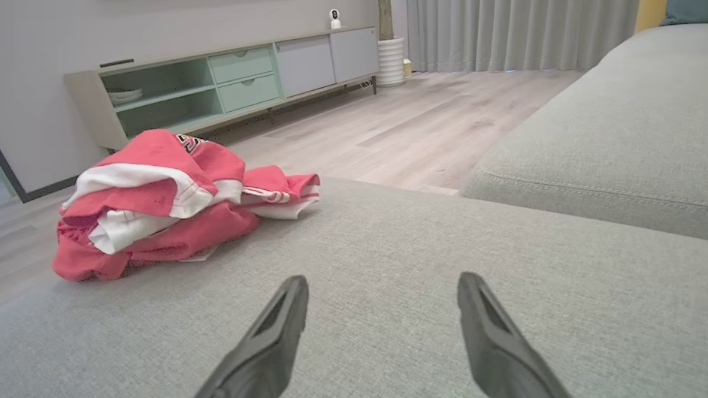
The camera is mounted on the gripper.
Looking at the low cabinet at <226, 77> and the garment at <158, 197>, the camera sits closer to the garment.
The z-distance from the camera to the surface at <337, 119> is 2.53 m.
Looking at the surface at <192, 221> and the surface at <100, 22>, the camera sits closer to the surface at <192, 221>.
